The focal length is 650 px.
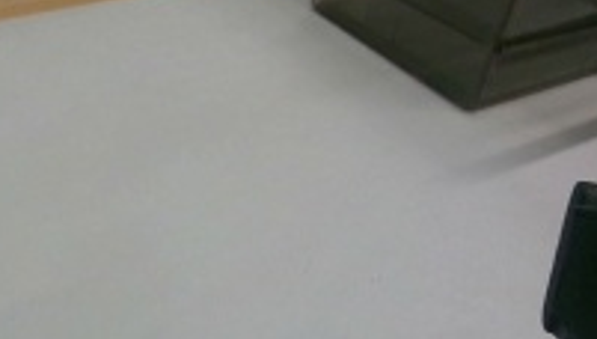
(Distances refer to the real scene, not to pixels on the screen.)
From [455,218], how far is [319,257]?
63 mm

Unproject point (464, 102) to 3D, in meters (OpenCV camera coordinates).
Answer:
(0.080, -0.033, 0.343)

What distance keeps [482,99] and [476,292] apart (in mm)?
124

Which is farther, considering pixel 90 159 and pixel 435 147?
pixel 435 147

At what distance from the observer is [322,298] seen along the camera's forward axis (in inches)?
9.23

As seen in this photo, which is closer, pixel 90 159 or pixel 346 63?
pixel 90 159

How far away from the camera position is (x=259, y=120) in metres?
0.316

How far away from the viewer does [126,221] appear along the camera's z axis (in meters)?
0.250

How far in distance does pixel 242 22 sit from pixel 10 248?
21.8cm

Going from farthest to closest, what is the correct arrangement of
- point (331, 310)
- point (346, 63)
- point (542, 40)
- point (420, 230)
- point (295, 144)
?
point (346, 63) → point (542, 40) → point (295, 144) → point (420, 230) → point (331, 310)

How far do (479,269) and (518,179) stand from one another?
0.209 feet

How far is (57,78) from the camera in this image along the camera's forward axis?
324 mm

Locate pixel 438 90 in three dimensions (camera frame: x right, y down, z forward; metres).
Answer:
(0.069, -0.040, 0.353)

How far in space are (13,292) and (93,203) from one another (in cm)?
5.4

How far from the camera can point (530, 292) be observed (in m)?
0.251

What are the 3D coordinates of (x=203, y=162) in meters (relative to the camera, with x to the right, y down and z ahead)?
(-0.043, -0.003, 0.286)

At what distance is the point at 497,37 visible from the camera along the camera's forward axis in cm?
31.6

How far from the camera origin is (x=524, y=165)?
31.5cm

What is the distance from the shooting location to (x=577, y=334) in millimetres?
93

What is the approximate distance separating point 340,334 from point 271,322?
23 mm

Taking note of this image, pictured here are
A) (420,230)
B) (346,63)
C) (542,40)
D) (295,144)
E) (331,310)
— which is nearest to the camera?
(331,310)

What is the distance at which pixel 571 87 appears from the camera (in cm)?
37.7
